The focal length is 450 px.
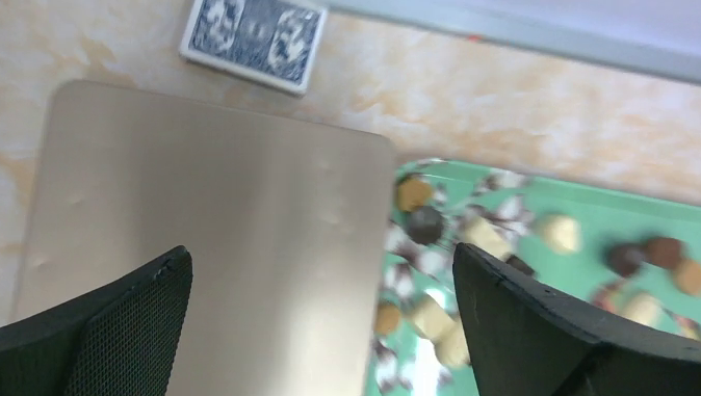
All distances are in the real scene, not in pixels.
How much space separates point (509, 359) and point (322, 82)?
0.265 meters

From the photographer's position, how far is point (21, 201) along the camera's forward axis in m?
0.285

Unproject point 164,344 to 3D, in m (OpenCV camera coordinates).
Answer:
(-0.051, 0.040, 0.119)

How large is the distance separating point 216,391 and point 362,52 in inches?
9.96

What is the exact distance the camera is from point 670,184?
40.2cm

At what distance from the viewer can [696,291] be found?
38.7 cm

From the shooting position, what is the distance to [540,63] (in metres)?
0.377

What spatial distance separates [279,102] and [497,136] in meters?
0.175

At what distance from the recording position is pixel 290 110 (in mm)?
328

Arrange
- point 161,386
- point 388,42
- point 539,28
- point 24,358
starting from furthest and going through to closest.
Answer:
point 539,28 > point 388,42 > point 161,386 > point 24,358

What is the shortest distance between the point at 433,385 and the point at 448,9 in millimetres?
291

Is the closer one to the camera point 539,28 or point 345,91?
point 345,91

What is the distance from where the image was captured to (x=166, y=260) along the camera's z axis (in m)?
0.125

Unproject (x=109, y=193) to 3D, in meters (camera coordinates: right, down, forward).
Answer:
(-0.130, -0.002, 0.233)

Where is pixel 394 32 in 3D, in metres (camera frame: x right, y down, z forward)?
(0.033, -0.128, 0.349)

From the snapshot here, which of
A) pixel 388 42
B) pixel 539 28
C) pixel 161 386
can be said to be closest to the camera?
pixel 161 386

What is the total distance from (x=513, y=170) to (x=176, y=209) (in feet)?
0.854

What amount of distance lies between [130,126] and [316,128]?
0.104 meters

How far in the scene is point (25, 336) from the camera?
7.2cm

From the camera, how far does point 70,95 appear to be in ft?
0.759

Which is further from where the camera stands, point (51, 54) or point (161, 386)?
point (51, 54)

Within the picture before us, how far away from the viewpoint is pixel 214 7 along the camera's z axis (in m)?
0.301

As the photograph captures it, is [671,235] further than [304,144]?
Yes
